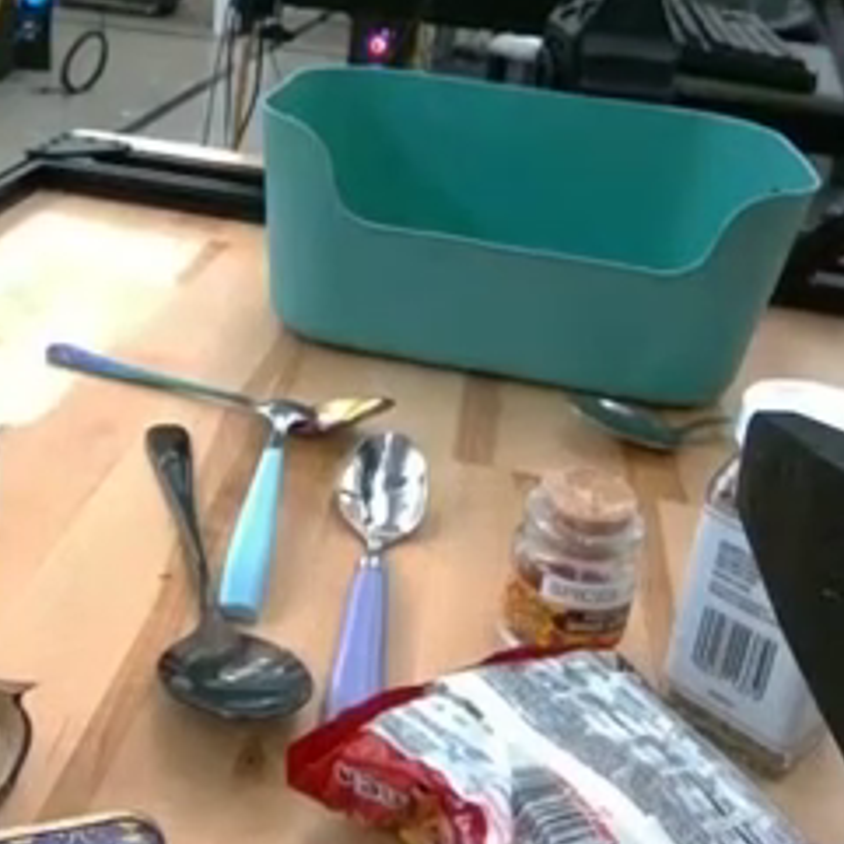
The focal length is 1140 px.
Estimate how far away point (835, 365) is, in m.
0.64
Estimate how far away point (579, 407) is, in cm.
53.5
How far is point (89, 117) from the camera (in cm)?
459.5
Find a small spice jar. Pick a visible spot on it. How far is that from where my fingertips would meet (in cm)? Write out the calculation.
Where the fingertips would meet: pixel (371, 463), depth ≈ 11.0 cm
Small spice jar: pixel (572, 586), depth ≈ 36.1 cm
Ahead = object depth - fingertip depth = 36.1 - 11.0 = 25.1 cm
Right of the fingertips ≈ 8.8 cm
Down from the fingertips ≈ 8.4 cm
Distance = √(ahead² + right² + down²) = √(25.1² + 8.8² + 8.4²) = 27.9 cm
